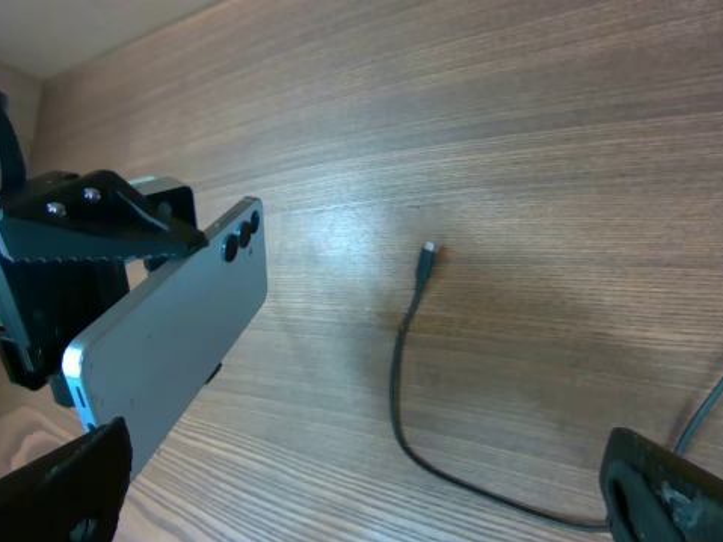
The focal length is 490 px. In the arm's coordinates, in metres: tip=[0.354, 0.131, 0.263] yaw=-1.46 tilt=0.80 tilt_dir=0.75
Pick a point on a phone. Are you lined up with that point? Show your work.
Phone: pixel (141, 361)
Where the gripper would land if lowered vertically: (581, 388)
Gap right in the picture ≈ -0.122 m
Gap up in the picture ≈ 0.017 m
Picture right, in the arm's axes = (cos(yaw), sin(yaw)) = (cos(-1.46), sin(-1.46)) = (0.111, -0.994)
Picture up, in the arm's axes = (-sin(yaw), cos(yaw)) = (0.994, 0.111)
Move = gap right · picture right + gap up · picture up = -0.122 · (0.111, -0.994) + 0.017 · (0.994, 0.111) = (0.003, 0.123) m
New position = tip + move = (0.354, 0.131) + (0.003, 0.123) = (0.357, 0.254) m
Distance to move = √(0.003² + 0.123²) = 0.123 m
Lined up (within 0.02 m)? 0.123 ≥ 0.02, so no
